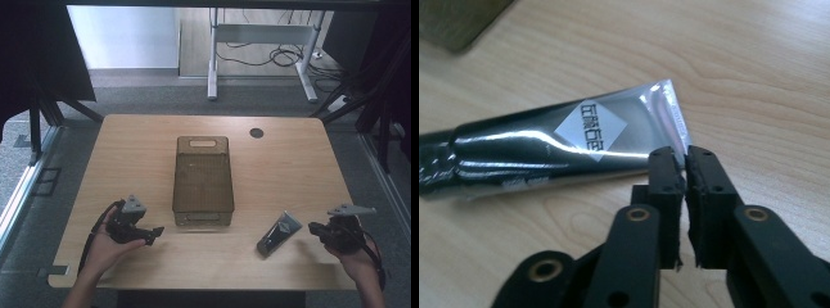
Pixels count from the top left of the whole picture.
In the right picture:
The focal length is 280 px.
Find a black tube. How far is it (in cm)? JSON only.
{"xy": [531, 150], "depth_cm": 14.6}
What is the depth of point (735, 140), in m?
0.171
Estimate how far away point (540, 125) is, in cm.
15.0
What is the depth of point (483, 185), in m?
0.143
